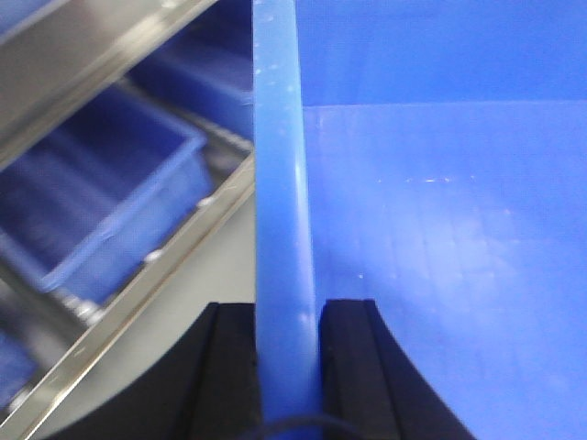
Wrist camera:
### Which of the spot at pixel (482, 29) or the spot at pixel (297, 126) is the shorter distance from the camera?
The spot at pixel (297, 126)

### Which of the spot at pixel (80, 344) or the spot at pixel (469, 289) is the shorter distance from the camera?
The spot at pixel (469, 289)

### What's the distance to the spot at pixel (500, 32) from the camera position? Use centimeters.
29.1 cm

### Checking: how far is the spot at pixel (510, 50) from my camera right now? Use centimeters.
30.2 cm

